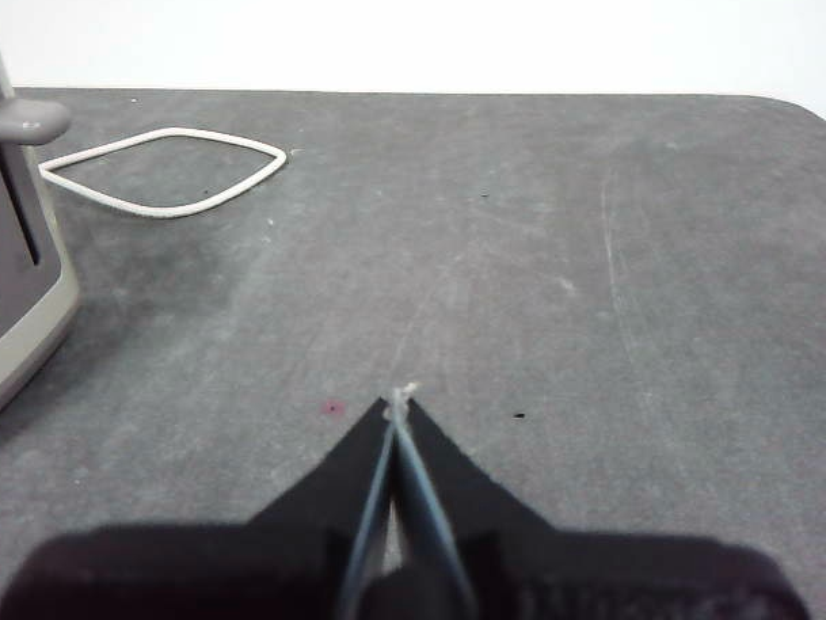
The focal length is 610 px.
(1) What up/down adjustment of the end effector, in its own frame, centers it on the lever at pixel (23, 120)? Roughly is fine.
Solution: Up: 5 centimeters.
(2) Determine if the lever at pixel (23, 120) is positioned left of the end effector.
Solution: Yes.
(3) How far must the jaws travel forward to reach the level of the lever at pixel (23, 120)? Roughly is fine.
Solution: 13 centimeters.
